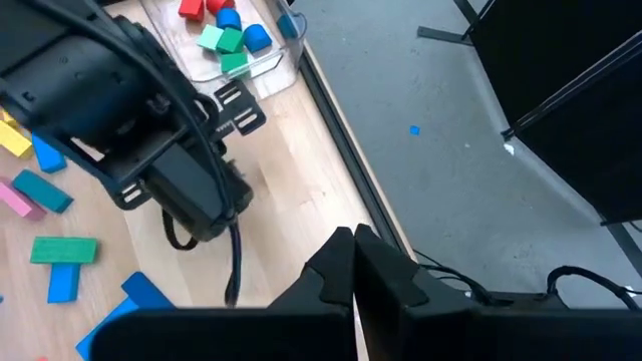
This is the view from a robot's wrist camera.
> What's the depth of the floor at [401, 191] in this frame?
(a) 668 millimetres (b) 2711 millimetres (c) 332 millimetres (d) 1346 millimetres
d
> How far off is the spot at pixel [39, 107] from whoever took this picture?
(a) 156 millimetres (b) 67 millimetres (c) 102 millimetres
a
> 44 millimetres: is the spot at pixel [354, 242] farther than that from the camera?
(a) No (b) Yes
b
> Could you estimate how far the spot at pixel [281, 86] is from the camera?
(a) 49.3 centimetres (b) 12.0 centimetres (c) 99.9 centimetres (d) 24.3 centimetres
a
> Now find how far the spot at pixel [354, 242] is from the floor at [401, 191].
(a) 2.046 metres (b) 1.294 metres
b
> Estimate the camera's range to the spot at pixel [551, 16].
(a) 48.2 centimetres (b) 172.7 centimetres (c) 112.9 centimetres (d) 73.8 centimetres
c
